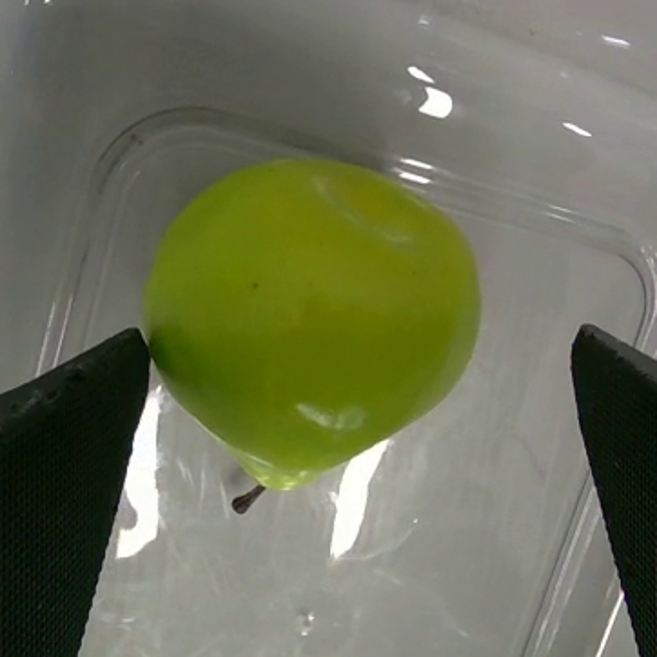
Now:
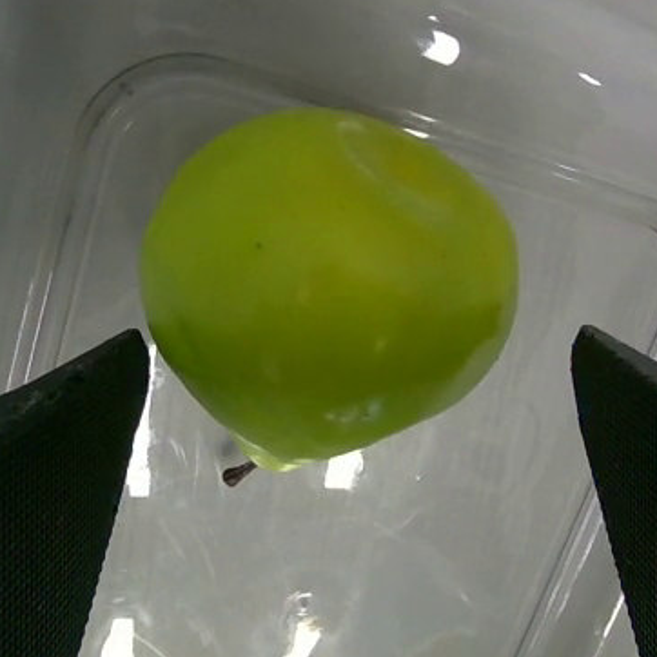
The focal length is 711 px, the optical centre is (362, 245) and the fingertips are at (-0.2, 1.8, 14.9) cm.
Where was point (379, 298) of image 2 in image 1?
[360, 316]
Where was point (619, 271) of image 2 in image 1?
[594, 297]
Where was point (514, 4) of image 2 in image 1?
[494, 62]
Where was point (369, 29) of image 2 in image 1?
[362, 86]
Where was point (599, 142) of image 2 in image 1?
[570, 178]
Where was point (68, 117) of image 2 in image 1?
[84, 164]
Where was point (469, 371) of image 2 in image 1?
[442, 377]
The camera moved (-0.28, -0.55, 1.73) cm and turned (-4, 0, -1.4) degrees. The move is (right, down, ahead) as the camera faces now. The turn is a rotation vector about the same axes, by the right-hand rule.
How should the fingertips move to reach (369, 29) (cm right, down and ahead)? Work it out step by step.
In image 1: (362, 86)
Lens distortion: small
Without the rotation = (362, 86) rotated by (4, 0, 1.4) degrees = (367, 33)
Shift in y = 33 - 29 = 4 px, too small to triangulate
Depth by eye ≈ 16.8 cm
Right of the camera = (x - centre x) · depth / focal length = (369 - 362) · 16.8 / 711 = 0.2 cm
Down from the camera = (y - centre y) · depth / focal length = (29 - 245) · 16.8 / 711 = -5.1 cm
Offset = (right, down, depth) - fingertips = (0.2, -5.1, 16.8) - (-0.2, 1.8, 14.9) = (0.4, -6.9, 1.9) cm
Between the fingers? no
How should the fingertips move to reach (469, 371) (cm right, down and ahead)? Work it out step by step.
In image 1: (442, 377)
Lens distortion: small
Without the rotation = (442, 377) rotated by (4, 0, 1.4) degrees = (439, 328)
Shift in y = 328 - 371 = -43 px
Pixels from centre = 328 - 245 = 83 px
Depth = (focal length · move down - pixels from centre · move ahead) / shift = (711 · (-0.55) - 83 · 1.73) / (-43) = (-391.05 - 143.59) / (-43) = -534.64 / (-43) = 12.4 cm
Right of the camera = (x - centre x) · depth / focal length = (469 - 362) · 12.4 / 711 = 1.9 cm
Down from the camera = (y - centre y) · depth / focal length = (371 - 245) · 12.4 / 711 = 2.2 cm
Offset = (right, down, depth) - fingertips = (1.9, 2.2, 12.4) - (-0.2, 1.8, 14.9) = (2.1, 0.4, -2.5) cm
Between the fingers? maybe
